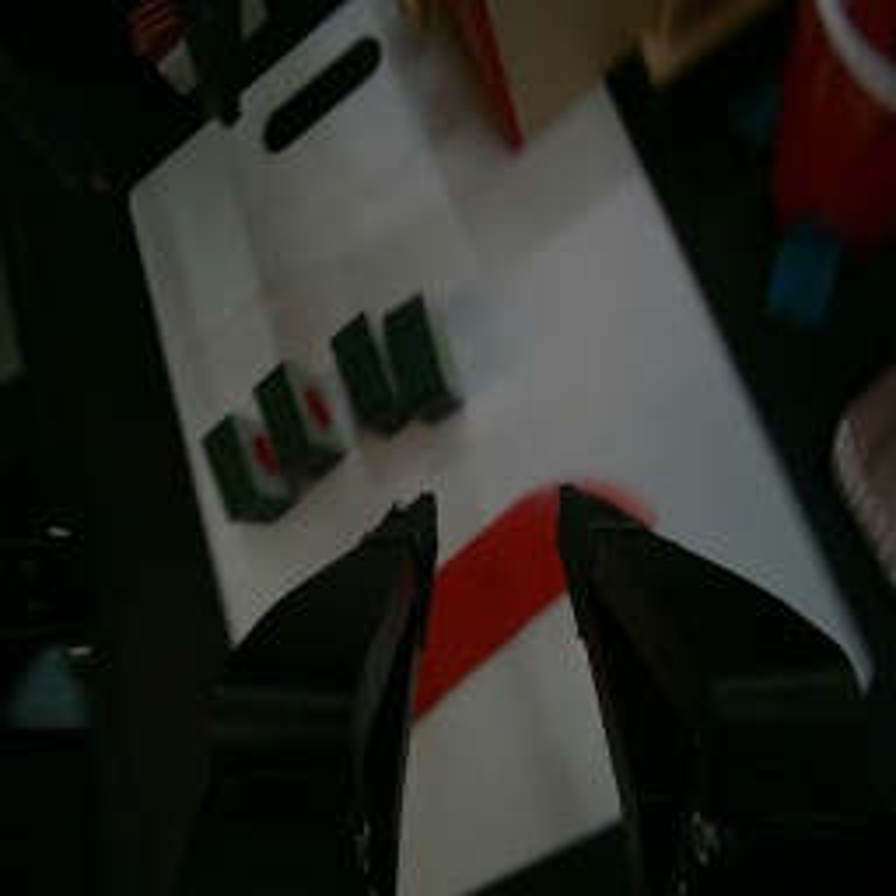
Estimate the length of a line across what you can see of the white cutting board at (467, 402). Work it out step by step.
Actual size ≈ 27.6 cm
Endpoints: (206, 523), (699, 297)
Size in the image = sqrt((699 - 206)^2 + (523 - 297)^2) = 542 px
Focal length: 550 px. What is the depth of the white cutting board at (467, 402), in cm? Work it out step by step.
Distance = focal length * actual size / size in the image = 550 * 27.6 / 542 = 28.0 cm
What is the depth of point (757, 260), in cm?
24.7
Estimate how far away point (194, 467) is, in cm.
32.0
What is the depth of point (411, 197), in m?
0.298
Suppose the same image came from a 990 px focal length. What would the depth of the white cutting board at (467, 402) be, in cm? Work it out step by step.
Distance = focal length * actual size / size in the image = 990 * 27.6 / 542 = 50.4 cm
